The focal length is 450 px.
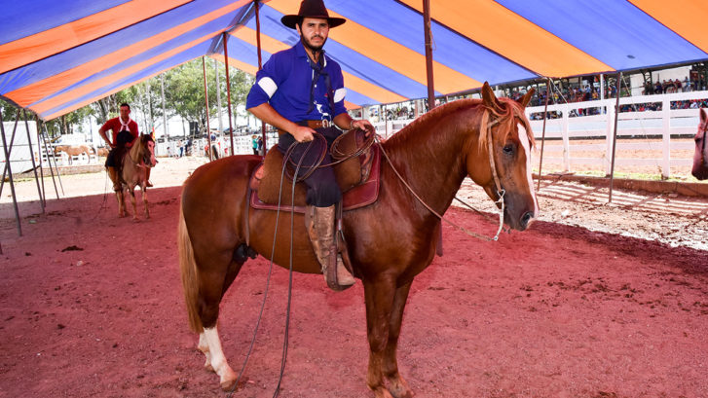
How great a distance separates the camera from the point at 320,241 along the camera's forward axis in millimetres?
2803

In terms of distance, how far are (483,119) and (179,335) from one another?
337 centimetres

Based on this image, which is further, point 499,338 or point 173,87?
point 173,87

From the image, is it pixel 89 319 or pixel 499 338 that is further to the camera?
pixel 89 319

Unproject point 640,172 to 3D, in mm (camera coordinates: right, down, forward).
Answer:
(7912, -727, 12508)

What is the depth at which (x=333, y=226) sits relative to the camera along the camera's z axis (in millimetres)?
2785

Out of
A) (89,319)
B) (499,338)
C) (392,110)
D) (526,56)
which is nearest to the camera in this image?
(499,338)

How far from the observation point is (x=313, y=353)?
3738 mm

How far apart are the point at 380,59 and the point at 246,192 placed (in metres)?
7.59

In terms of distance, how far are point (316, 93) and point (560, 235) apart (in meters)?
5.83

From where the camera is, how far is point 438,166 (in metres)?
2.82

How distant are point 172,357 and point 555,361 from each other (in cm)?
306

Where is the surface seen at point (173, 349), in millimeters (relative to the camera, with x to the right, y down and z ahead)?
(-1566, 1312, 3934)

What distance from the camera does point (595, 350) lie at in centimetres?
357

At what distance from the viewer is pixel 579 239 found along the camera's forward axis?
7070 mm

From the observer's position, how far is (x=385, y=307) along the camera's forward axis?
2.84m

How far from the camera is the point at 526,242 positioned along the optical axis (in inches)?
277

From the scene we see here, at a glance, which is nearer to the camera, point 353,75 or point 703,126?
point 703,126

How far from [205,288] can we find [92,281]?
3453mm

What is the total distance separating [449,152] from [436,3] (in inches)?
191

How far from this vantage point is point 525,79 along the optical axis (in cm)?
877

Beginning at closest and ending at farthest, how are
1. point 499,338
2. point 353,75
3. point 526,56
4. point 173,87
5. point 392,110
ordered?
point 499,338 → point 526,56 → point 353,75 → point 392,110 → point 173,87

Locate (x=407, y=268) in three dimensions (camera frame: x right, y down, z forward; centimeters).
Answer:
(33, 43, 282)
